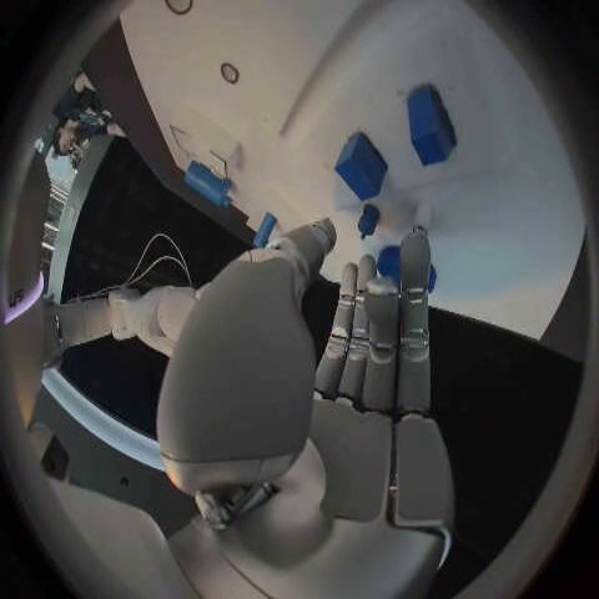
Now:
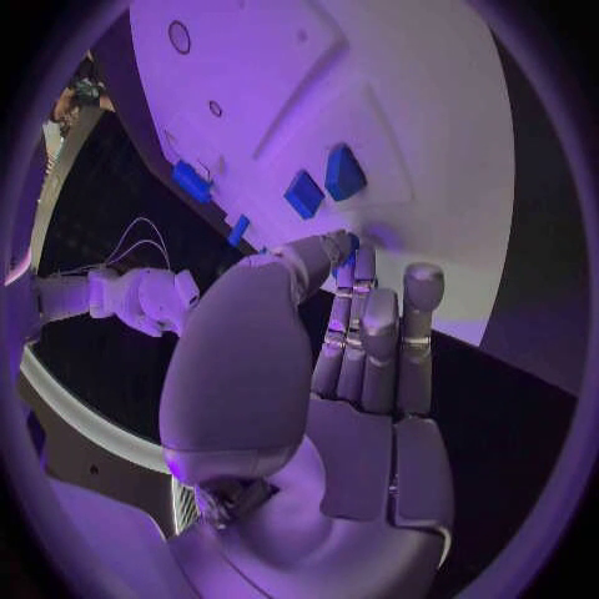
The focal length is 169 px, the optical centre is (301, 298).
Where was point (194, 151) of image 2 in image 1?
[205, 144]
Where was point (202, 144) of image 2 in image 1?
[215, 132]
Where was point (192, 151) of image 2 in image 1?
[204, 144]
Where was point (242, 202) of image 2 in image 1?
[267, 198]
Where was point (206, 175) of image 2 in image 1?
[222, 169]
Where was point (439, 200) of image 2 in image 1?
[532, 171]
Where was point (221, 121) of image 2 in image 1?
[238, 89]
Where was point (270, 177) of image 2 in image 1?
[304, 157]
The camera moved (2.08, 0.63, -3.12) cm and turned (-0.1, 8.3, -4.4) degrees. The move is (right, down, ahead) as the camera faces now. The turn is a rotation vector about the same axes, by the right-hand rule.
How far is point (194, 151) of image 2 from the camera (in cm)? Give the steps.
Match in image 1: (205, 144)
Lens distortion: too large to triangulate
Estimated depth: about 13.2 cm
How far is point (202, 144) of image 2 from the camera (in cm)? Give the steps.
Match in image 1: (215, 132)
Lens distortion: too large to triangulate
Estimated depth: about 12.6 cm
